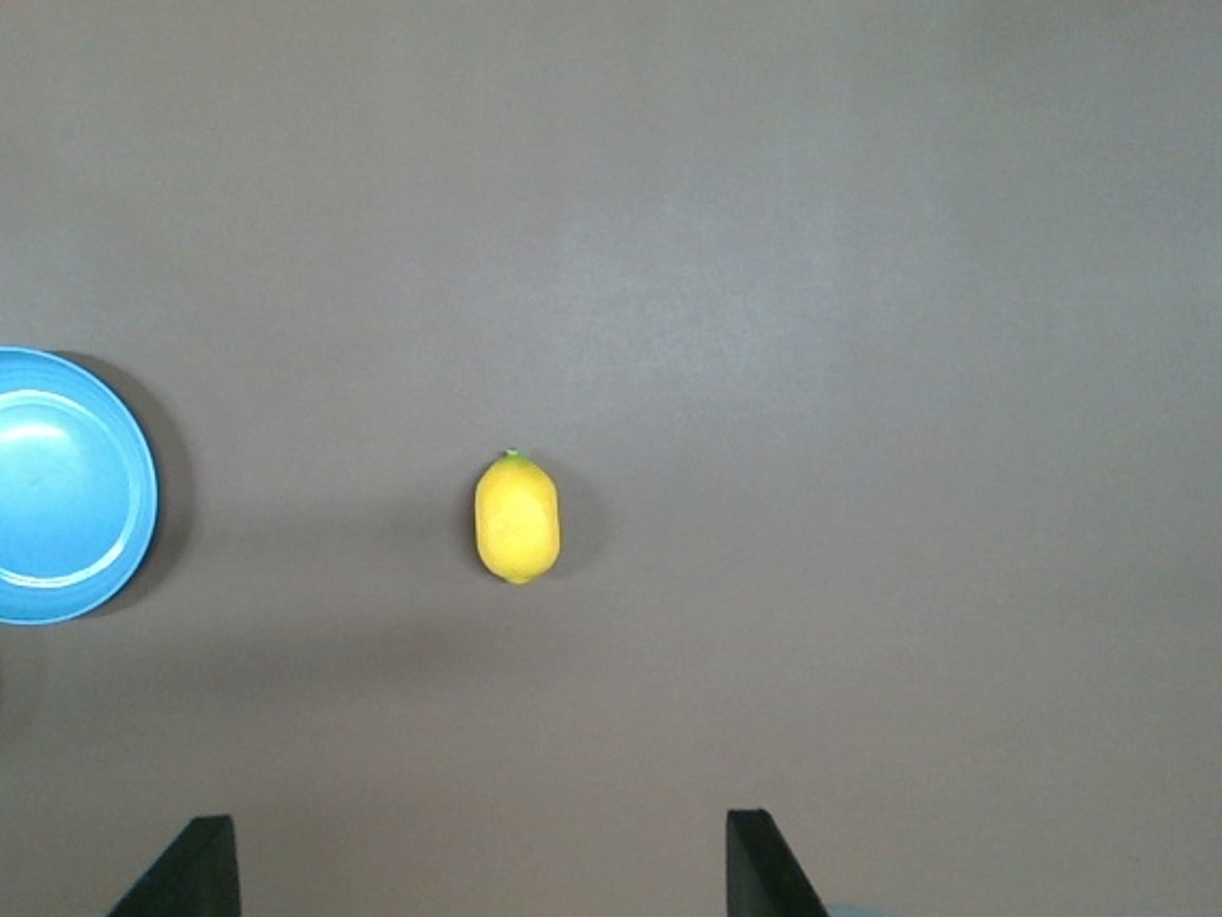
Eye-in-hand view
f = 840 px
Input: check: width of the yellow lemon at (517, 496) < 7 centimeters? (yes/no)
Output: yes
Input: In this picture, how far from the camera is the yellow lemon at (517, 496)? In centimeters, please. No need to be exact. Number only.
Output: 56
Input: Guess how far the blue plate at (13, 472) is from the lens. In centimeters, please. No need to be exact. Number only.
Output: 60
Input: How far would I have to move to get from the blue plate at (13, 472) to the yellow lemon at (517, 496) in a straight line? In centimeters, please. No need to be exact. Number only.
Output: 37
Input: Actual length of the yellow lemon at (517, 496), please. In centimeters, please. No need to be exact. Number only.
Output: 9
